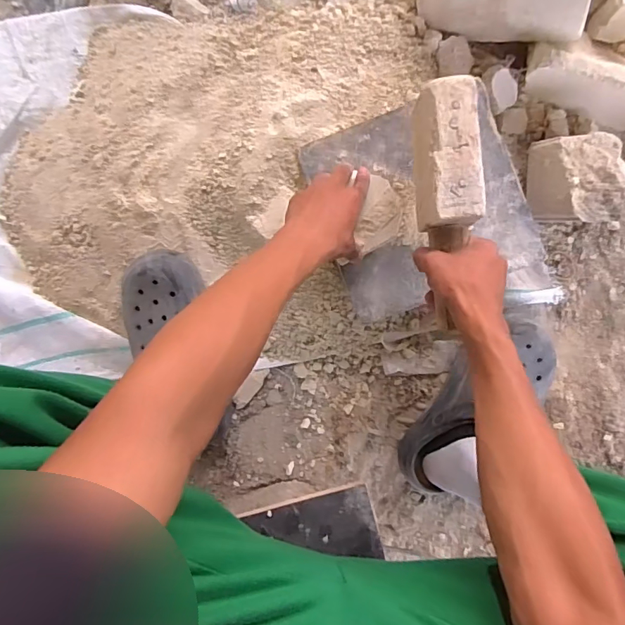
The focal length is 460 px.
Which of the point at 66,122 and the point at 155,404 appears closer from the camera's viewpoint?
the point at 155,404

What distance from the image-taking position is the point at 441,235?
492 millimetres

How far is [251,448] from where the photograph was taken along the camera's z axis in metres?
0.67

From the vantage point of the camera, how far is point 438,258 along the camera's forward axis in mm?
478

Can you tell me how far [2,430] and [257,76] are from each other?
20.39 inches

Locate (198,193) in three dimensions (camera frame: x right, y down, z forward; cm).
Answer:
(-14.6, -15.3, 59.1)

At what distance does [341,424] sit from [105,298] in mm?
380

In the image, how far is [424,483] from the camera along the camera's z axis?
2.045ft

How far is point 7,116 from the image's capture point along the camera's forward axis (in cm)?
62.9

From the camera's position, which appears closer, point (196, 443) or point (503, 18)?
point (196, 443)

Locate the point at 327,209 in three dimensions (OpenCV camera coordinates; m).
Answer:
(0.015, -0.105, 0.475)

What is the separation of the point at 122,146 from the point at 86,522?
0.50 meters

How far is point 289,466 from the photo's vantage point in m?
0.66

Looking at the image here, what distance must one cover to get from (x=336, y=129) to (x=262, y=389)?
367 millimetres

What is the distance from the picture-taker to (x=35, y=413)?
262mm

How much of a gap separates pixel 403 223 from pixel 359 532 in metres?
0.38

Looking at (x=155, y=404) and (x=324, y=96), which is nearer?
(x=155, y=404)

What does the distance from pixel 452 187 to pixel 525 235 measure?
18.8 centimetres

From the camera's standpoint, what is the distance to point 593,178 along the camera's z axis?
569 millimetres

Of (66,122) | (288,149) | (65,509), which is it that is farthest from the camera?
(66,122)

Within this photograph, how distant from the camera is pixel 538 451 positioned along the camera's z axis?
1.175 ft

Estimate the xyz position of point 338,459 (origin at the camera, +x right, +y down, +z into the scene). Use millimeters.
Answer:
(38, 212, 663)

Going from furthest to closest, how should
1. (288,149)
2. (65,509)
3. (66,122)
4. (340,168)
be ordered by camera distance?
(66,122)
(288,149)
(340,168)
(65,509)
